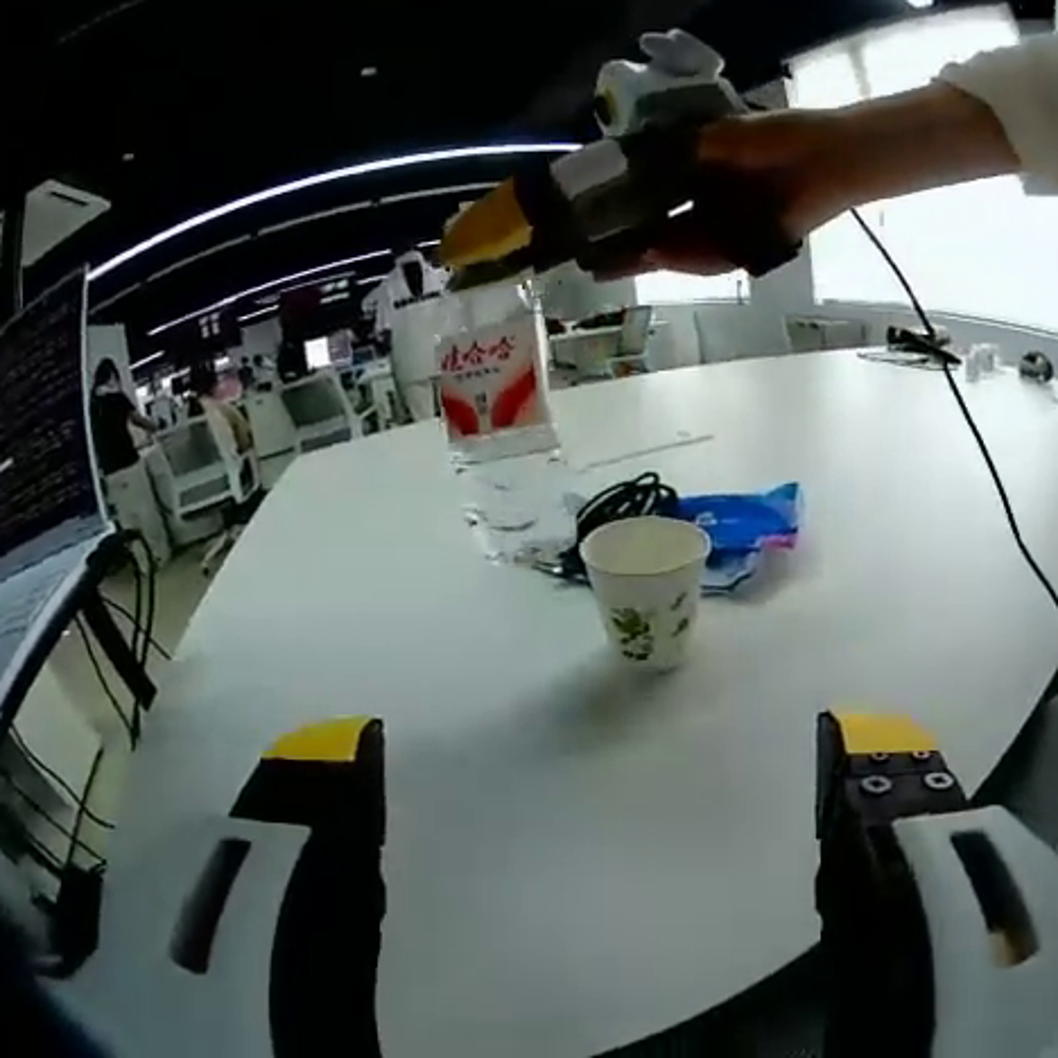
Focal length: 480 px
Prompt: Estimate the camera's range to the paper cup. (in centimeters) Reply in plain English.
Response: Roughly 25.0 centimeters from the viewpoint.

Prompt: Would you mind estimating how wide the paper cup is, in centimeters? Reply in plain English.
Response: I'd estimate 6.2 centimeters.

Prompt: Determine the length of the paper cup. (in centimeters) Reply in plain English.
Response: About 8.8 centimeters.

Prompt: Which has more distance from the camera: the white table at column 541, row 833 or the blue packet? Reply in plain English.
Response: The blue packet, I'd say.

